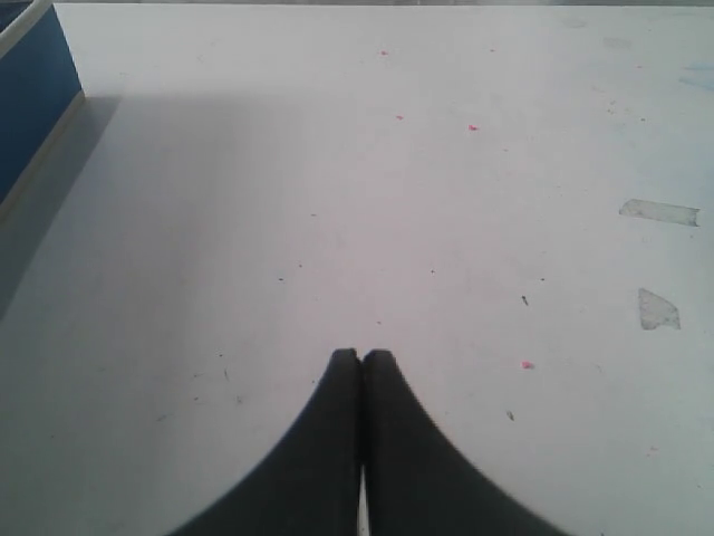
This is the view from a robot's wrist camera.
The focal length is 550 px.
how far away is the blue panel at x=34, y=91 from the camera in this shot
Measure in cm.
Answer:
Looks like 38.1 centimetres.
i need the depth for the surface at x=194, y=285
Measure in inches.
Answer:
Around 12.2 inches.
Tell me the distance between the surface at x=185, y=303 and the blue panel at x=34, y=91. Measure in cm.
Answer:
Close to 20.4 centimetres.
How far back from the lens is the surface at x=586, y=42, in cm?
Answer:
Close to 56.3 centimetres.
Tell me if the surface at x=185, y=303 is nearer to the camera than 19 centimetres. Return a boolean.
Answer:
False
